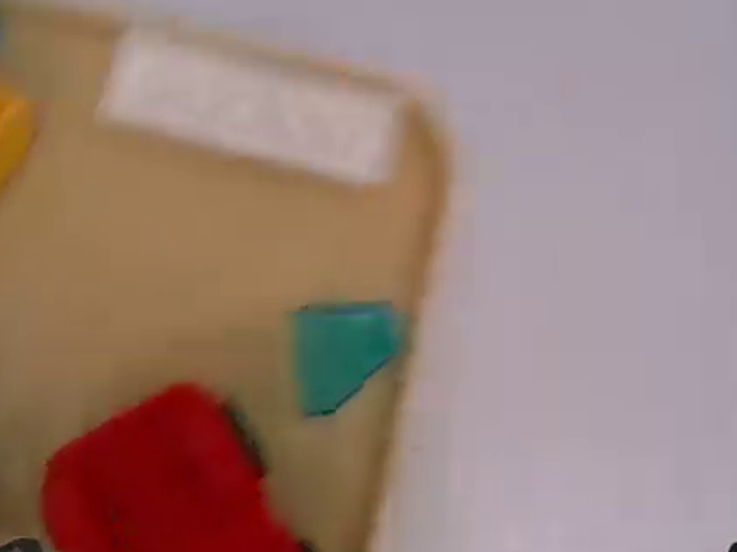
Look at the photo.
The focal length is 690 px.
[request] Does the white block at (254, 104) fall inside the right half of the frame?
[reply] no
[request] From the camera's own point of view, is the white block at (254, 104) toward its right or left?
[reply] left
